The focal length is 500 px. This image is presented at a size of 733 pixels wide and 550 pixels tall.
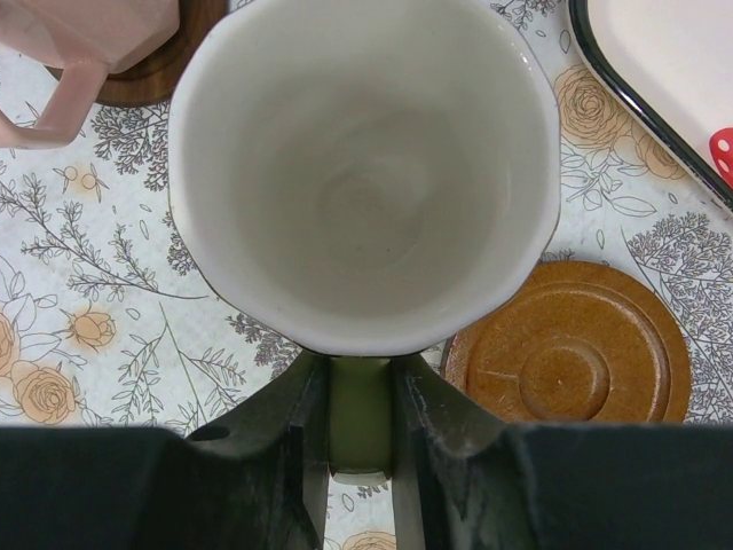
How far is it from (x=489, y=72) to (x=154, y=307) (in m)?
0.183

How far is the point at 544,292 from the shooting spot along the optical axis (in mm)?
217

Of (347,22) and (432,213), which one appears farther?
(432,213)

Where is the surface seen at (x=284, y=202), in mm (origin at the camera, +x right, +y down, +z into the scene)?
(-21, -18, 125)

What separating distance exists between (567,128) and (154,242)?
194 mm

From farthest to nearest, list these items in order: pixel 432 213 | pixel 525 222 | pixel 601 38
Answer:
pixel 601 38, pixel 432 213, pixel 525 222

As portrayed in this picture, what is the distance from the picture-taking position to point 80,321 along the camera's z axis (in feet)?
0.744

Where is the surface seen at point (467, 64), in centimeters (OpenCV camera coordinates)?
(2.2, -4.5, 10.6)

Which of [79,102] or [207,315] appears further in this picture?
[207,315]

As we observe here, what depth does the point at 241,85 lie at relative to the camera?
4.22 inches

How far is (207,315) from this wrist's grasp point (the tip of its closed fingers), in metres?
0.105

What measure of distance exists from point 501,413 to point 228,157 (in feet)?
0.255

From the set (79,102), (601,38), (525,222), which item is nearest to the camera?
(525,222)

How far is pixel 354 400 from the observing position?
4.47 inches

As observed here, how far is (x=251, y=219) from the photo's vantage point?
0.116 metres

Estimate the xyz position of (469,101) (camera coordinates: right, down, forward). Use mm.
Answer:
(23, -39, 111)

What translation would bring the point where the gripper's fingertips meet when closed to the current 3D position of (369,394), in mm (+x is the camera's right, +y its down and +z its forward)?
(2, 8, -35)

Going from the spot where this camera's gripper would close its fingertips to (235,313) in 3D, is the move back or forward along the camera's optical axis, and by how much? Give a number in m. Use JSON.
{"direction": "forward", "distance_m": 0.078}

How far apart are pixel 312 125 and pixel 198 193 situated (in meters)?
0.035

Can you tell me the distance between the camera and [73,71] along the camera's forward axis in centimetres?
17.4

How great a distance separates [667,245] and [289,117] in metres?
0.190

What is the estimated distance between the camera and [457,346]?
0.716ft

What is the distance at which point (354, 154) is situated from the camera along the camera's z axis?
0.429ft

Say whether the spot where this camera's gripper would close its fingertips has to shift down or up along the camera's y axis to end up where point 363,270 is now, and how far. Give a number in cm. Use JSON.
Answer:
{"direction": "up", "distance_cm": 2.1}

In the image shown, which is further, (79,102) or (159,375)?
(159,375)

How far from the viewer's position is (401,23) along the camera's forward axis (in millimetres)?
105
